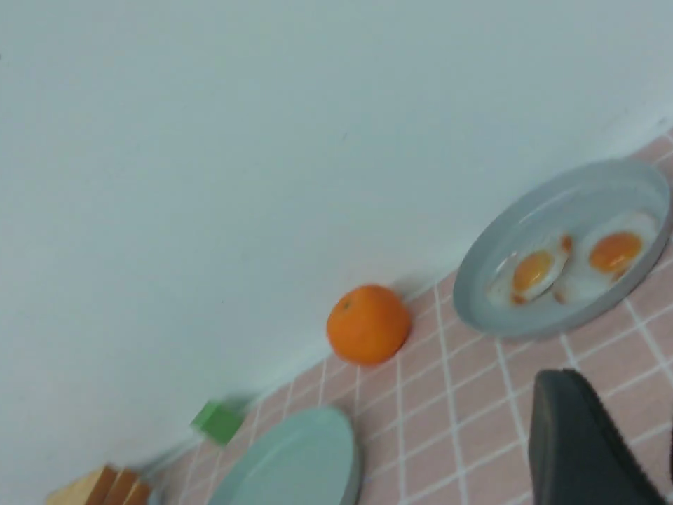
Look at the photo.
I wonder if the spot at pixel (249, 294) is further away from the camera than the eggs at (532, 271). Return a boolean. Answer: true
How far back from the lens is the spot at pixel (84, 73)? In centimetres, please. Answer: The range from the camera to the spot at pixel (84, 73) is 55.3 cm.
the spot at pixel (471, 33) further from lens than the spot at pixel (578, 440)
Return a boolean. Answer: true
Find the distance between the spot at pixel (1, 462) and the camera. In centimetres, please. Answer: The range from the camera to the spot at pixel (1, 462) is 80.8 cm.
